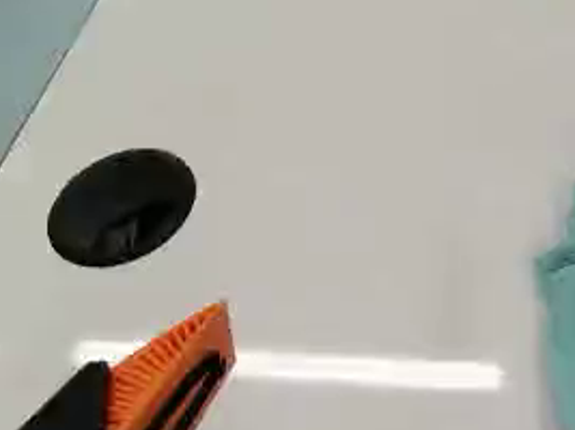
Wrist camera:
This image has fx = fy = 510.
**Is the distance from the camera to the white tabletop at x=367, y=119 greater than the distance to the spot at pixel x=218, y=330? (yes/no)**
Yes.

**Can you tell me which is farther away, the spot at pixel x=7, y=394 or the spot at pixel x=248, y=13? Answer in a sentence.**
Seen from the camera, of the spot at pixel x=7, y=394 and the spot at pixel x=248, y=13 the further one is the spot at pixel x=248, y=13.

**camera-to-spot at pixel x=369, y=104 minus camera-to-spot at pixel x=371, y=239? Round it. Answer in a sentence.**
The extra depth of the spot at pixel x=369, y=104 over the spot at pixel x=371, y=239 is 0.06 m.

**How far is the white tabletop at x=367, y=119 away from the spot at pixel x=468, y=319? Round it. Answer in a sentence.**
The segment joining the white tabletop at x=367, y=119 and the spot at pixel x=468, y=319 has a length of 0.16 m.

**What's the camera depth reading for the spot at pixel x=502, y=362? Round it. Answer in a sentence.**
The camera depth at the spot at pixel x=502, y=362 is 0.25 m.

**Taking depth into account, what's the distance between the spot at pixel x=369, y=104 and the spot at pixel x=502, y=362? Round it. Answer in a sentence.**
The actual distance between the spot at pixel x=369, y=104 and the spot at pixel x=502, y=362 is close to 0.20 m.

